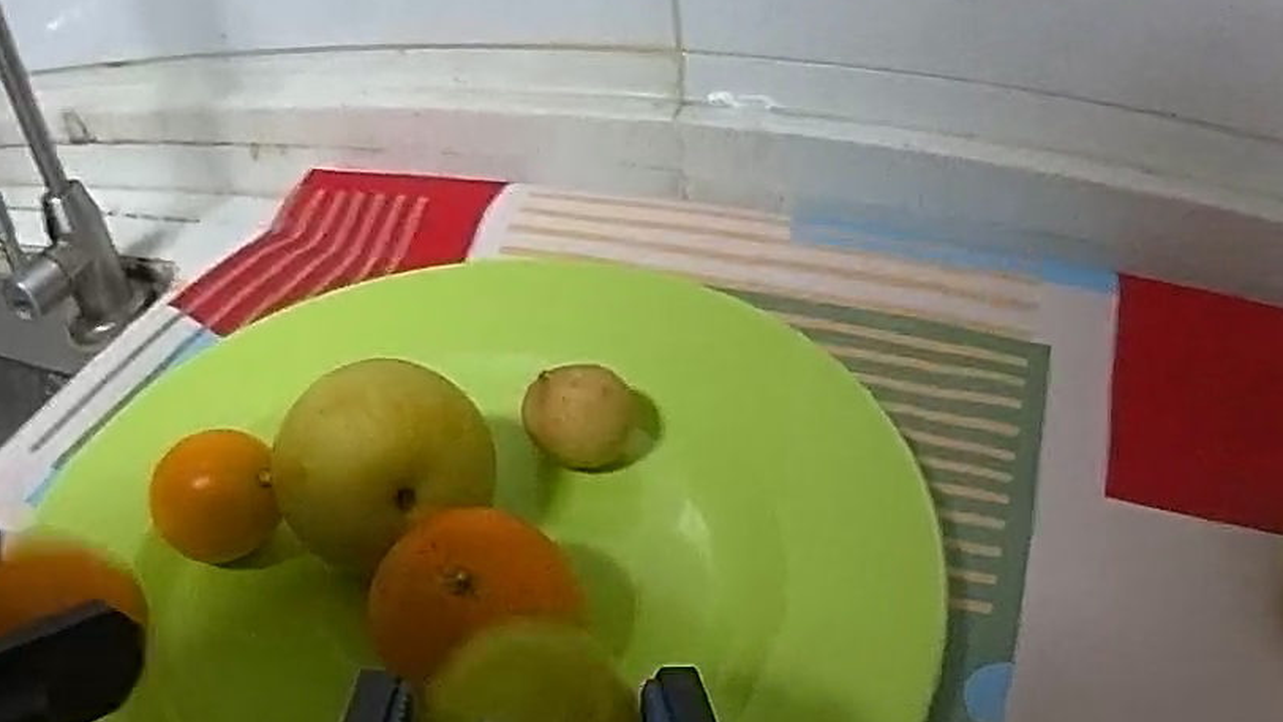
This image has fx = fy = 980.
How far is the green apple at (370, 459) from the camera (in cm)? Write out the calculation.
Actual span ≈ 4.7 cm
Endpoints: (282, 512), (469, 401)
Span in pixels = √((469 - 282)² + (512 - 401)²) = 217 px
Distance = focal length · actual span / span in pixels = 980 · 4.7 / 217 = 21.2 cm
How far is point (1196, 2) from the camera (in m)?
0.21
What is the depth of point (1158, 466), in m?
0.21
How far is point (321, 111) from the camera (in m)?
0.37
